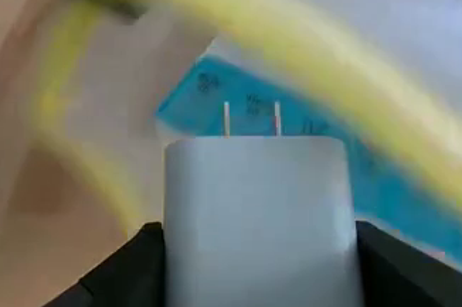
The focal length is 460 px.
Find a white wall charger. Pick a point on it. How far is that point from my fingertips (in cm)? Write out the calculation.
Where the fingertips would meet: at (262, 246), depth ≈ 10.9 cm
White wall charger: at (258, 259), depth ≈ 8.3 cm
Forward = object depth - fingertip depth = 8.3 - 10.9 = -2.6 cm
Right of the fingertips ≈ -0.3 cm
Down from the fingertips ≈ -0.2 cm
Distance = √(forward² + right² + down²) = √((-2.6)² + (-0.3)² + (-0.2)²) = 2.6 cm
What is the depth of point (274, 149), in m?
0.092
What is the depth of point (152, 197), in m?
0.228
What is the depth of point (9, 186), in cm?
23.6
